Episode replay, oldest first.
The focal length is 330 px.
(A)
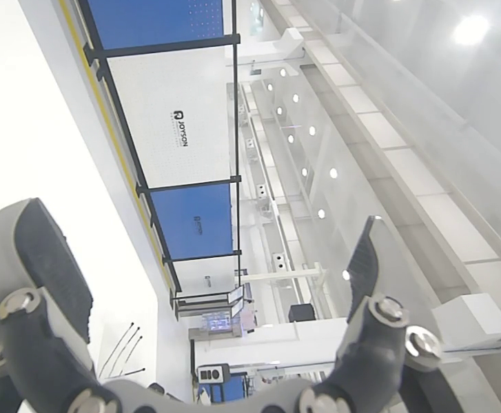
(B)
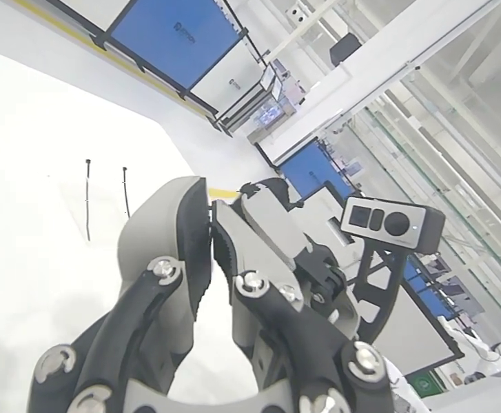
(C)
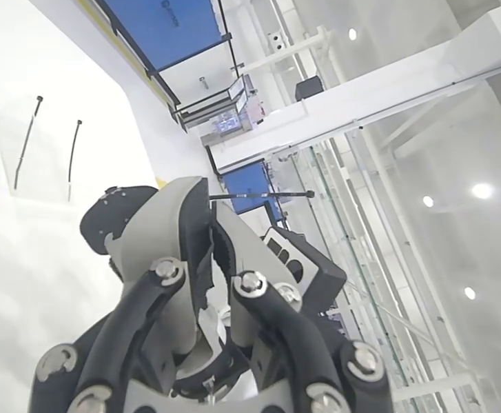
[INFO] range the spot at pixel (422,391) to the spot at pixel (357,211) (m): 2.4
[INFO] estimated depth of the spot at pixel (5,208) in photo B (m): 0.3
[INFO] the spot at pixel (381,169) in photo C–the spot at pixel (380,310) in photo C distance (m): 2.1
